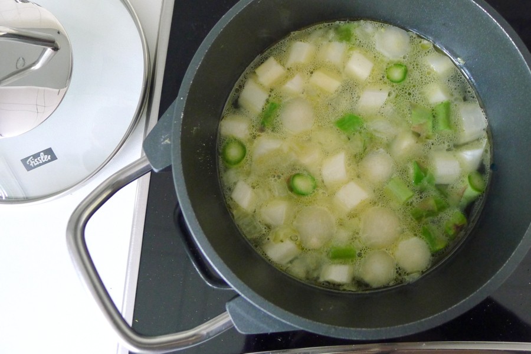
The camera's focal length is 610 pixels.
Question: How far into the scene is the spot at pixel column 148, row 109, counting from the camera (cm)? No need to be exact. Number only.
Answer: 41

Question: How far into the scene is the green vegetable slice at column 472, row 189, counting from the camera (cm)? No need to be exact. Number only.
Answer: 39

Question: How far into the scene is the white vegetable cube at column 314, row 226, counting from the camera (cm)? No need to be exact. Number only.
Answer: 39

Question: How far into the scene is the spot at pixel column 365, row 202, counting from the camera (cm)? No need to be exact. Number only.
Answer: 39

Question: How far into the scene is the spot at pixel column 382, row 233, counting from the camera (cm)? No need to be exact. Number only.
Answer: 39

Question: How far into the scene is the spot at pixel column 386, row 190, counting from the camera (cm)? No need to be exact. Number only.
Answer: 40

